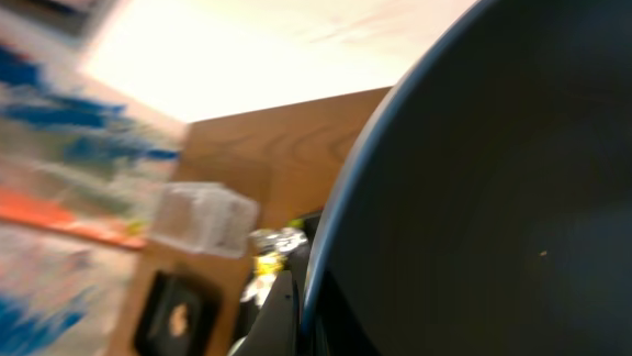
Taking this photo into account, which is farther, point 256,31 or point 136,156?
point 136,156

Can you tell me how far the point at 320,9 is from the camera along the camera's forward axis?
431 mm

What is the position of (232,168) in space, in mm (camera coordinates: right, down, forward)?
(-202, -23, 853)

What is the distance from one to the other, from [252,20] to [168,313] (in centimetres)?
67.7

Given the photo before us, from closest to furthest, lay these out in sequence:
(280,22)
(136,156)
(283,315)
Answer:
1. (283,315)
2. (280,22)
3. (136,156)

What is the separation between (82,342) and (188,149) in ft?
2.12

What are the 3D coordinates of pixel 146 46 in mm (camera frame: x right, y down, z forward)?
(-342, -265, 699)

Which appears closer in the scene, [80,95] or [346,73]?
[346,73]

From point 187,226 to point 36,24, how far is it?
66.4 centimetres

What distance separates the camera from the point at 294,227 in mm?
567

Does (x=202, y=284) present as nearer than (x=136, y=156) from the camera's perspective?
Yes

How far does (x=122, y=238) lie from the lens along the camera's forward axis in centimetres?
108.8

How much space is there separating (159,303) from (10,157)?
544mm

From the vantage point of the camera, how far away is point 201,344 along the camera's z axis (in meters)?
0.67

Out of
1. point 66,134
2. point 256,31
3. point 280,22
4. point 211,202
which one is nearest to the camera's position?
point 280,22

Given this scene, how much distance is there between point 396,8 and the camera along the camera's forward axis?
39.1 centimetres

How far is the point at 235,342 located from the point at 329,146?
1.217 ft

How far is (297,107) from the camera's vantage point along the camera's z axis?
74.0 cm

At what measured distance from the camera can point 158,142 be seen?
112.7 cm

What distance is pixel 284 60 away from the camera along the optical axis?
585 millimetres

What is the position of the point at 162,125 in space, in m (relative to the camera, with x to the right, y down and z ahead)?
(-0.496, -0.169, 1.134)

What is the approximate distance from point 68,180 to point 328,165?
808 mm

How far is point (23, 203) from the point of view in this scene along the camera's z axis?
91.6 centimetres
